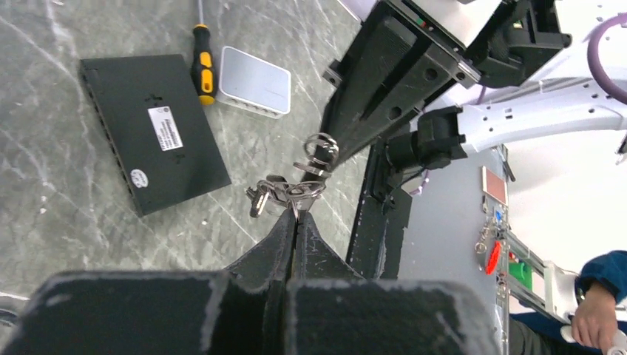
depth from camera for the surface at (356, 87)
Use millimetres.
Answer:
I'd estimate 205 mm.
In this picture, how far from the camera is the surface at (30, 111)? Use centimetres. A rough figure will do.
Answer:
Its depth is about 29 cm.
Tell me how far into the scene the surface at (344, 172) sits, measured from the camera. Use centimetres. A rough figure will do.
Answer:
Roughly 53 cm from the viewpoint.
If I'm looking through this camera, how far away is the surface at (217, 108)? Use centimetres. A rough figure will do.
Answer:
The camera is 40 cm from the surface at (217, 108).
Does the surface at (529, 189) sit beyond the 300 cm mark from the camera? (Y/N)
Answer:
N.
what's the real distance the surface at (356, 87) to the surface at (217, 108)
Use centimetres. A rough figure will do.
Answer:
My estimate is 25 cm.
